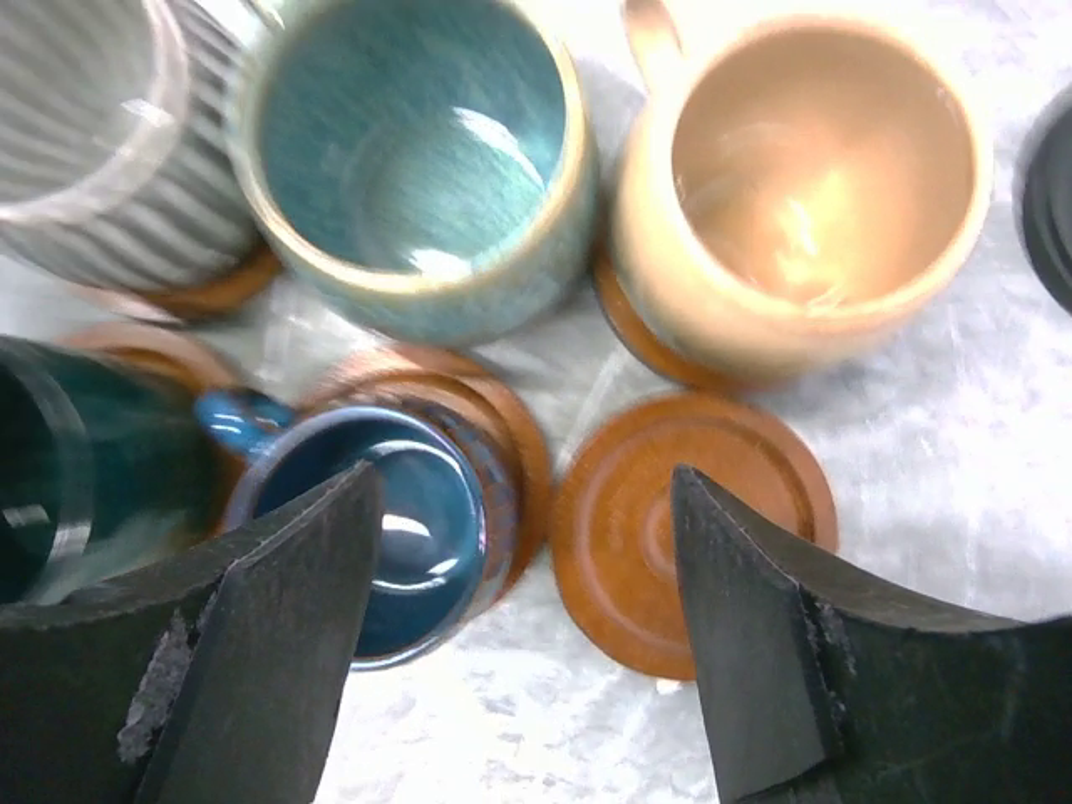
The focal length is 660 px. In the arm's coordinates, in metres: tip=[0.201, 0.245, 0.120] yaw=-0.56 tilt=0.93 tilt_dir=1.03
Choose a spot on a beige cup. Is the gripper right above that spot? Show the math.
Beige cup: at (806, 180)
Going straight down, the gripper lands at: (544, 462)
Offset right in the image ≈ 0.096 m
Offset up in the image ≈ 0.104 m
Image right, in the arm's axes = (cos(yaw), sin(yaw)) = (cos(-0.56), sin(-0.56)) = (0.847, -0.531)
Image up, in the arm's axes = (-sin(yaw), cos(yaw)) = (0.531, 0.847)
Move = offset right × image right + offset up × image up = 0.096 × (0.847, -0.531) + 0.104 × (0.531, 0.847) = (0.137, 0.037) m
Goal = tip + move = (0.201, 0.245) + (0.137, 0.037) = (0.338, 0.282) m
Length of the move = √(0.137² + 0.037²) = 0.142 m
Lined up (within 0.02 m)? 0.142 ≥ 0.02, so no
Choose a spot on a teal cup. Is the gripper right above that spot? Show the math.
Teal cup: at (414, 159)
Going straight down, the gripper lands at: (544, 462)
Offset right in the image ≈ -0.048 m
Offset up in the image ≈ 0.113 m
Image right, in the arm's axes = (cos(yaw), sin(yaw)) = (cos(-0.56), sin(-0.56)) = (0.847, -0.531)
Image up, in the arm's axes = (-sin(yaw), cos(yaw)) = (0.531, 0.847)
Move = offset right × image right + offset up × image up = -0.048 × (0.847, -0.531) + 0.113 × (0.531, 0.847) = (0.019, 0.121) m
Goal = tip + move = (0.201, 0.245) + (0.019, 0.121) = (0.220, 0.366) m
Length of the move = √(0.019² + 0.121²) = 0.122 m
Lined up (within 0.02 m)? 0.122 ≥ 0.02, so no
